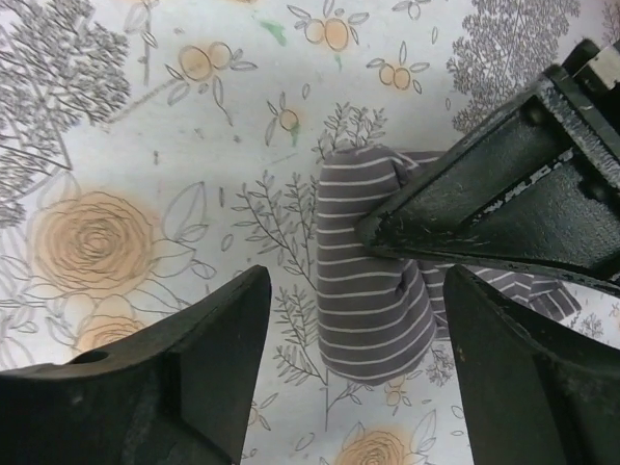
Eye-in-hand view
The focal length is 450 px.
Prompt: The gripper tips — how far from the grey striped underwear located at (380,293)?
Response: Approx. 2.6 cm.

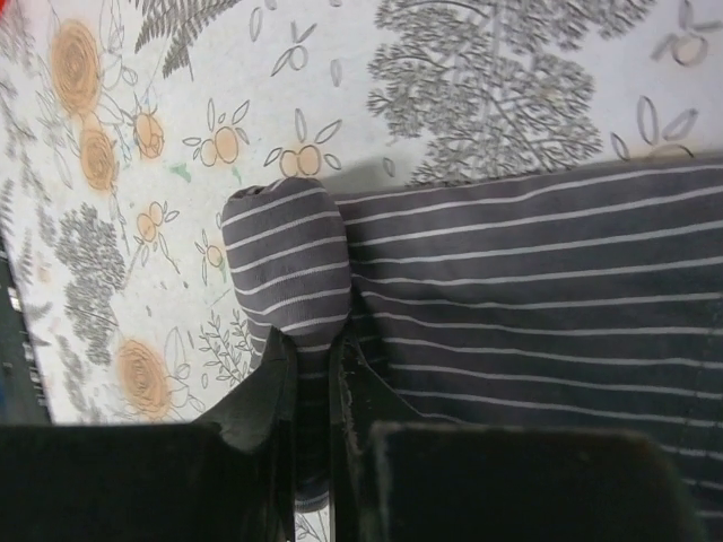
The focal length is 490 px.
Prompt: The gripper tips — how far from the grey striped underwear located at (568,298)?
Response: Approx. 7.0 cm.

